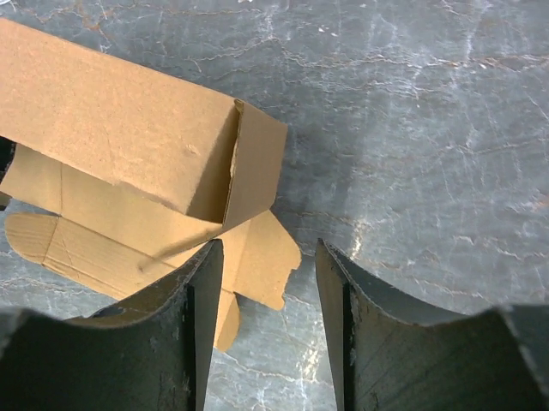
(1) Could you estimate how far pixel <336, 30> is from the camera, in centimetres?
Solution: Around 25.2 cm
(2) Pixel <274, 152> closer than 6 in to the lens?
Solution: No
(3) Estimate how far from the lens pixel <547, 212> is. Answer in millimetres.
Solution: Around 237 mm
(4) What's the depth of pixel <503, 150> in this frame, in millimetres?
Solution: Around 239 mm
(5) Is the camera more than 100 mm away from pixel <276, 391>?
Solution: Yes
